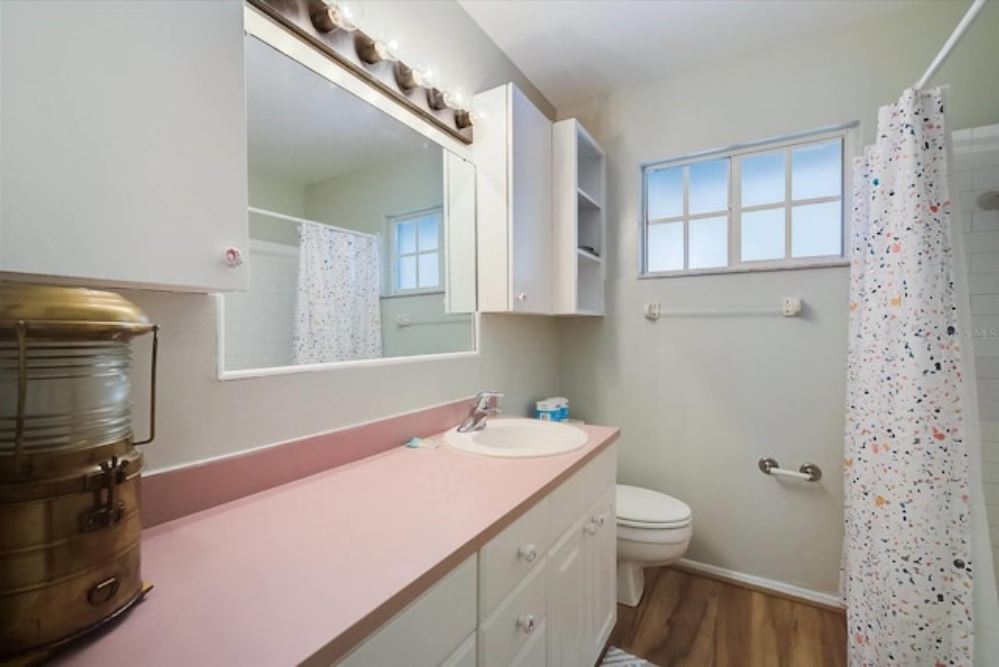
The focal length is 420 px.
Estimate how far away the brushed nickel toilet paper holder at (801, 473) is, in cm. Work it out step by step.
Endpoints: (758, 465), (822, 474)
Real size: about 28.9 cm
Size in pixels = sqrt((822 - 758)^2 + (474 - 465)^2) = 65 px
Distance from the camera = focal length * real size / size in pixels = 420 * 28.9 / 65 = 186.7 cm
